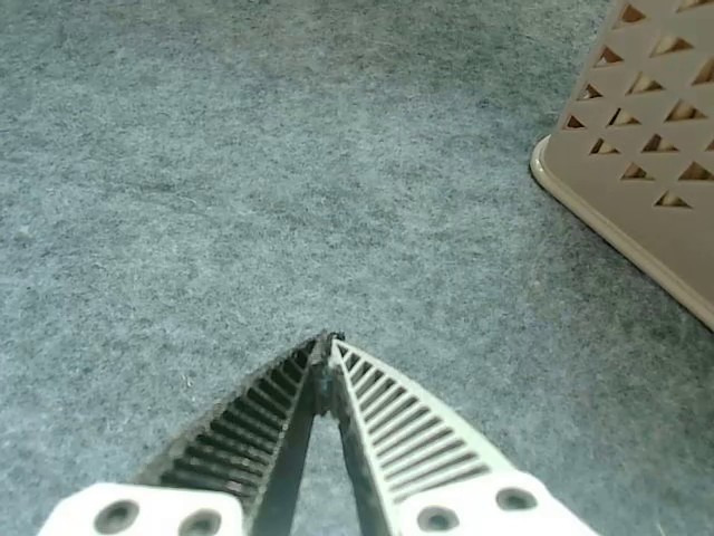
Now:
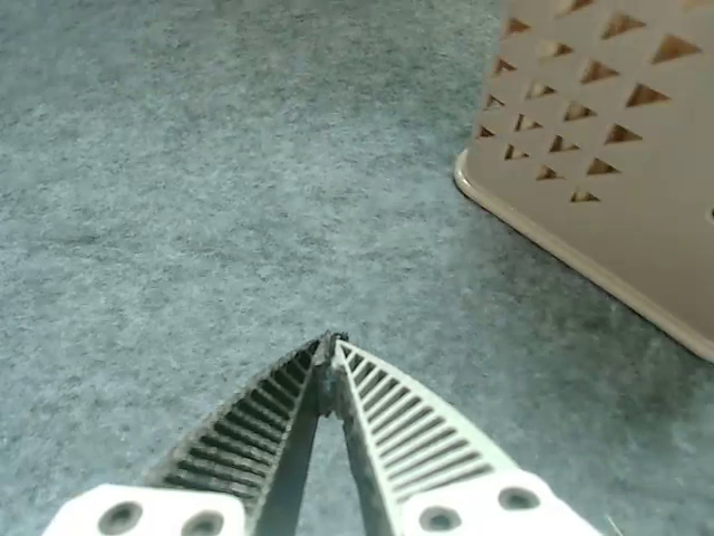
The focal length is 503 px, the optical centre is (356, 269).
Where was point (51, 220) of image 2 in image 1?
[129, 164]
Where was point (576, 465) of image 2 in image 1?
[629, 468]
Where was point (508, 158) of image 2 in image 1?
[594, 152]
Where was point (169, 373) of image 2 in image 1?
[235, 327]
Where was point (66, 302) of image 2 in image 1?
[139, 245]
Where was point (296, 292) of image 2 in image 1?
[363, 263]
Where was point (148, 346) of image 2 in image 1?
[217, 299]
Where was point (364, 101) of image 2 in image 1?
[443, 77]
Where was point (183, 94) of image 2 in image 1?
[262, 51]
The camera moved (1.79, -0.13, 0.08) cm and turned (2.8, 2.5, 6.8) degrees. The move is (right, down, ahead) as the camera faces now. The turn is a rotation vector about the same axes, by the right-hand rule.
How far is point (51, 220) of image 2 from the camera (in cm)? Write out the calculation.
Same point in image 1: (129, 164)
Lens distortion: small
With the camera's turn undone = (129, 164) rotated by (-2.8, -2.5, -6.8) degrees = (94, 217)
Parallax in x = 94 - 51 = 43 px
Pixels from centre = 94 - 356 = -262 px
Depth = (focal length * move right - pixels from centre * move ahead) / parallax = (503 * 1.79 - (-262) * 0.08) / 43 = (900.37 - (-20.96)) / 43 = 921.33 / 43 = 21.4 cm
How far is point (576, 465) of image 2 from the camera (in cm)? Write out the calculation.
Same point in image 1: (629, 468)
Lens distortion: small
With the camera's turn undone = (629, 468) rotated by (-2.8, -2.5, -6.8) degrees = (629, 459)
Parallax in x = 629 - 576 = 53 px
Pixels from centre = 629 - 356 = 273 px
Depth = (focal length * move right - pixels from centre * move ahead) / parallax = (503 * 1.79 - 273 * 0.08) / 53 = (900.37 - 21.84) / 53 = 878.53 / 53 = 16.6 cm
